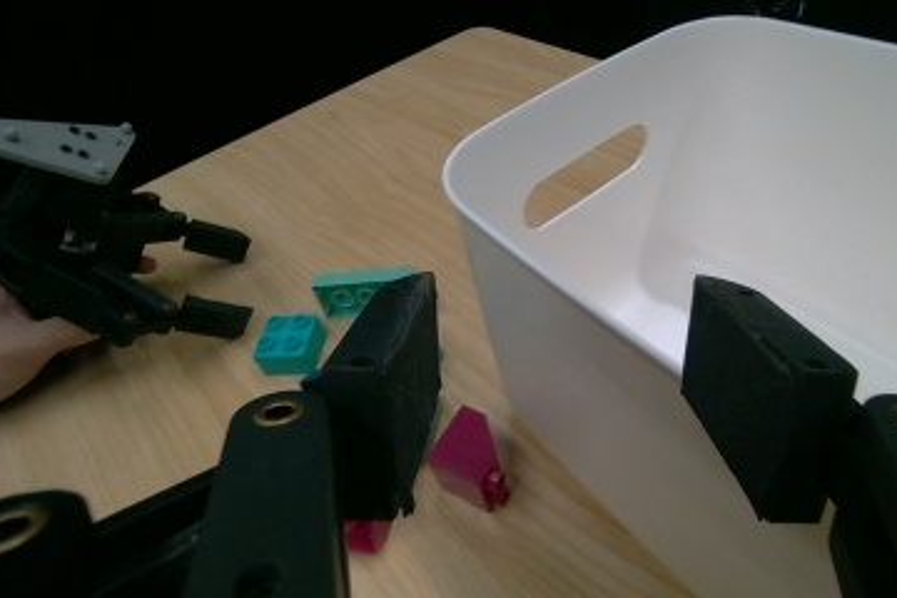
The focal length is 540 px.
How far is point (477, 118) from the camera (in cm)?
51.1
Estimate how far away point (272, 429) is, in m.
0.064
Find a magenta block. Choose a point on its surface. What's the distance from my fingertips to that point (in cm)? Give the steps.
Where the fingertips would meet: pixel (562, 330), depth ≈ 11.2 cm
Magenta block: pixel (467, 454), depth ≈ 24.1 cm
Forward = object depth - fingertip depth = 24.1 - 11.2 = 12.9 cm
Right of the fingertips ≈ -3.2 cm
Down from the fingertips ≈ 6.3 cm
Straight-line distance = √(forward² + right² + down²) = √(12.9² + (-3.2)² + 6.3²) = 14.7 cm
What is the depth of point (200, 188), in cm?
48.2
